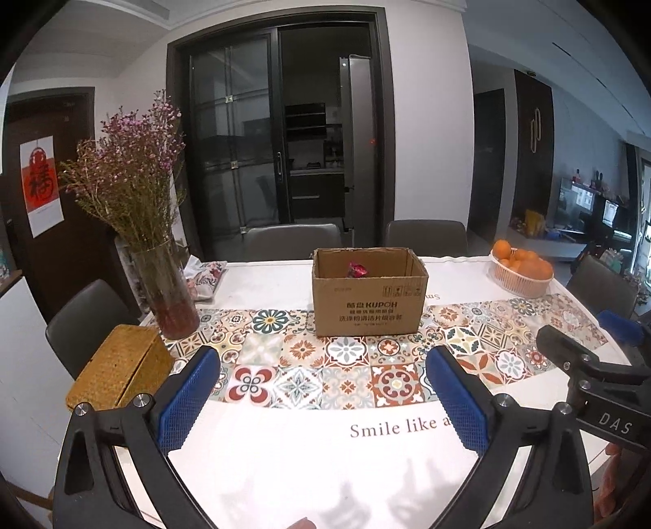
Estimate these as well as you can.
**Question:** Judging from the image, how far is point (494, 140) from point (457, 86)?
(a) 1.81 m
(b) 0.87 m
(c) 0.42 m
**Answer:** a

**Question:** Quick one: point (511, 165) or point (221, 461), which is farther out from the camera?
(a) point (221, 461)
(b) point (511, 165)
**Answer:** b

**Question:** how far away is point (464, 156) from the camera in this shot
(a) 0.85 m
(b) 1.39 m
**Answer:** b

**Question:** how far between point (355, 126) and point (221, 461)
(a) 0.44 m
(b) 0.21 m
(c) 1.92 m
(d) 0.92 m
**Answer:** c

**Question:** Can you see whether point (494, 140) or point (457, 86) is farther from the camera?
(a) point (457, 86)
(b) point (494, 140)
**Answer:** b

**Question:** how far away is point (219, 191) from the camera in this shot
(a) 2.98 m
(b) 1.72 m
(c) 5.18 m
(d) 8.98 m
**Answer:** b

**Question:** Depth of point (355, 126) from the viewer?
(a) 1.57 m
(b) 1.08 m
(c) 2.29 m
**Answer:** a

